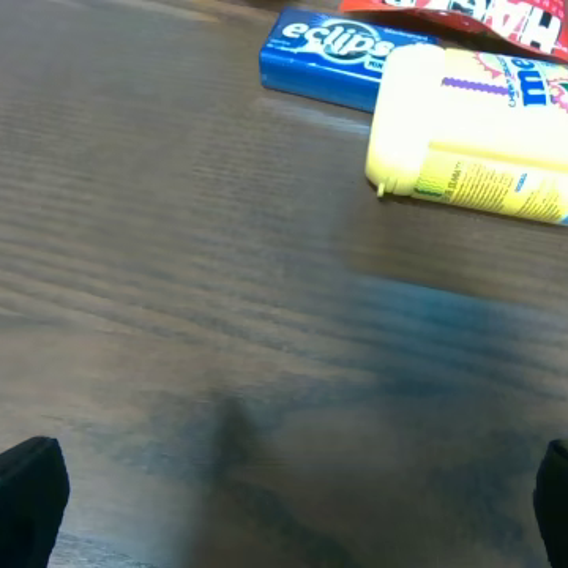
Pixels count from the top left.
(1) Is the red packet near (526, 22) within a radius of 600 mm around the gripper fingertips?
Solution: yep
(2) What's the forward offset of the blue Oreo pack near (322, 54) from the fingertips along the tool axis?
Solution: 7.1 in ahead.
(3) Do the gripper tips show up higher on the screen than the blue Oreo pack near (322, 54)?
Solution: Nope.
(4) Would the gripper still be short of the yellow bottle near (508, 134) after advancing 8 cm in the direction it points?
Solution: yep
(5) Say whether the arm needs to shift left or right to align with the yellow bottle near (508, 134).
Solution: Going by the photo, right.
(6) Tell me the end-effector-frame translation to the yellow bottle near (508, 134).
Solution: Using the gripper's own axes, the move from the fingertips to the yellow bottle near (508, 134) is 2.9 in to the right, 1.6 in up and 4.3 in forward.
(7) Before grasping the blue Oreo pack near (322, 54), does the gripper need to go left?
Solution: nope
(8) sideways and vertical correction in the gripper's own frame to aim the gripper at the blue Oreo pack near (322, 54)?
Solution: You'd move 0.4 in to the right and 2.5 in up.
